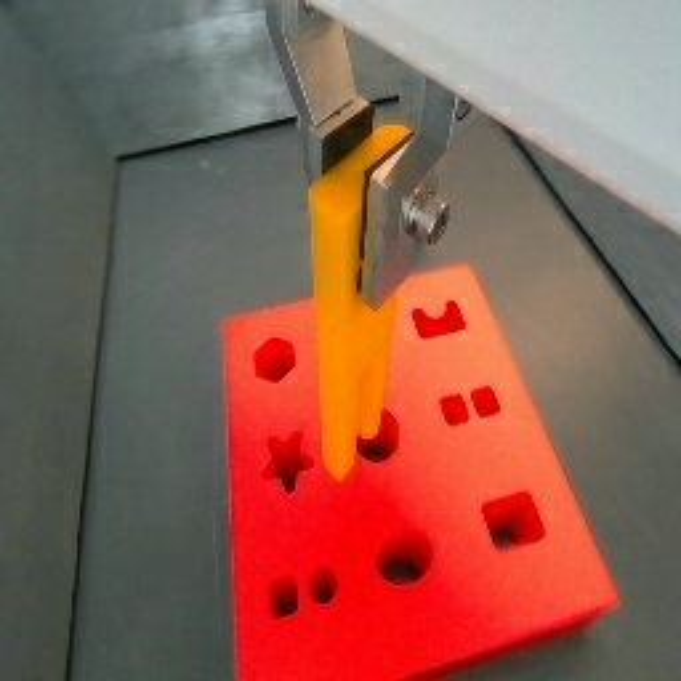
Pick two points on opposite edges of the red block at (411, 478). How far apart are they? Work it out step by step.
Physical size: about 22.9 cm
Endpoints: (233, 518), (553, 447)
Apparent size = sqrt((553 - 233)^2 + (518 - 447)^2) = 328 px
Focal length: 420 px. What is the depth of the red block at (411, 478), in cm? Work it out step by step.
Depth = focal length * physical size / apparent size = 420 * 22.9 / 328 = 29.3 cm
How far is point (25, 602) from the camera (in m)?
0.28
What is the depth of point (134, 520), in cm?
33.5
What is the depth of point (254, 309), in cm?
44.0
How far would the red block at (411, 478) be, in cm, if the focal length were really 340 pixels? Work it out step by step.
Depth = focal length * physical size / apparent size = 340 * 22.9 / 328 = 23.7 cm
